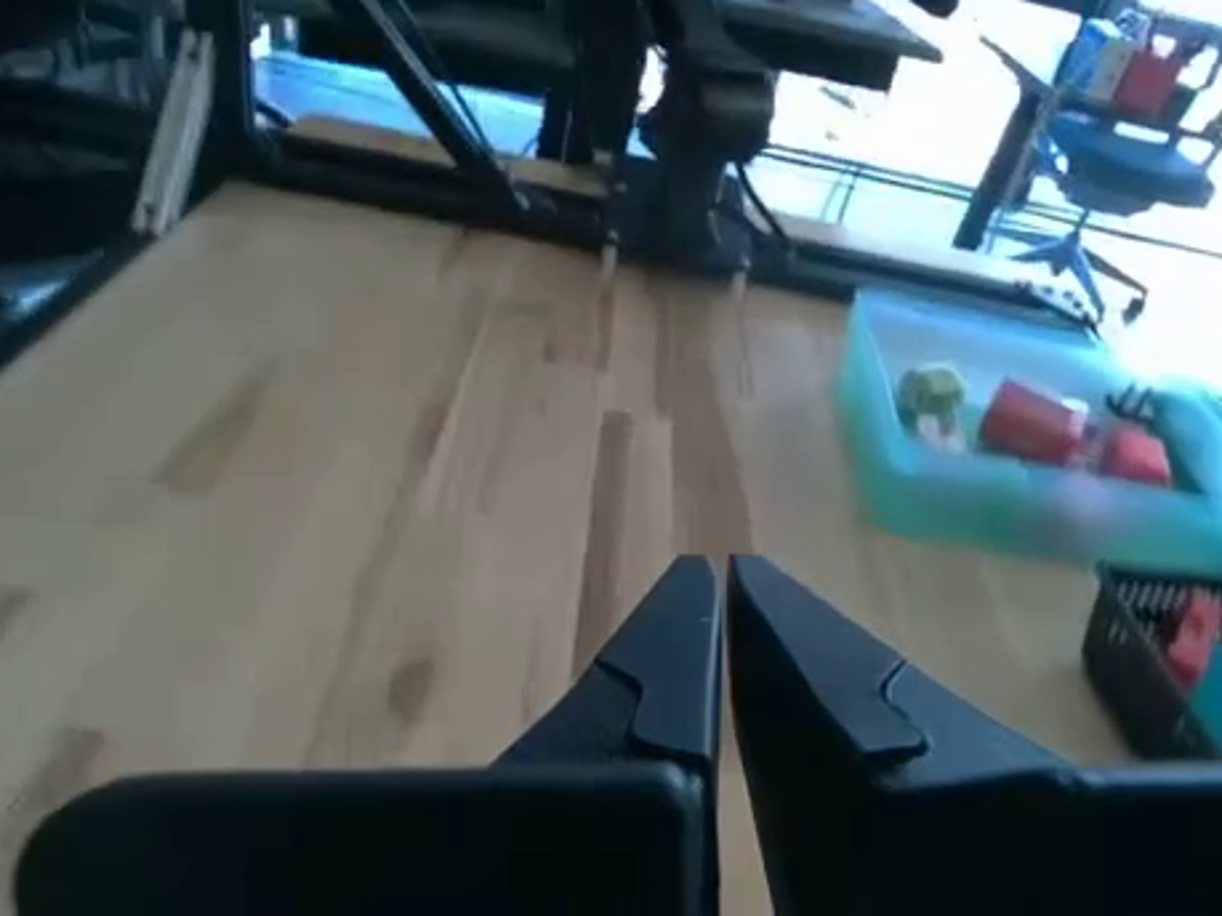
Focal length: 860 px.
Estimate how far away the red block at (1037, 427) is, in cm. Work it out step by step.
Real span ≈ 5.8 cm
Endpoints: (989, 411), (1082, 442)
Apparent span = √((1082 − 989)² + (442 − 411)²) = 98 px
Depth = focal length × real span ÷ apparent span = 860 × 5.8 ÷ 98 = 50.9 cm
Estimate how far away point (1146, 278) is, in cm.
350.3
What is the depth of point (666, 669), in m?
0.073
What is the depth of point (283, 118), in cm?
72.1
